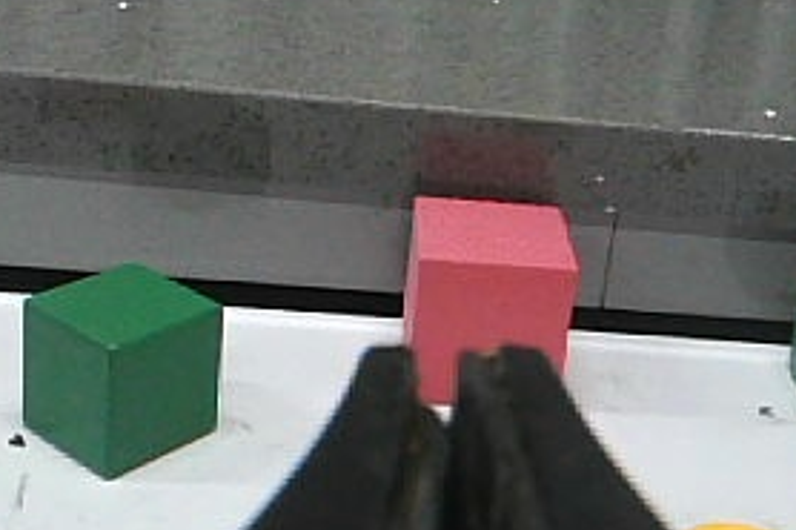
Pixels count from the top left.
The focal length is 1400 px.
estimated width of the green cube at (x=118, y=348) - 2.5 in
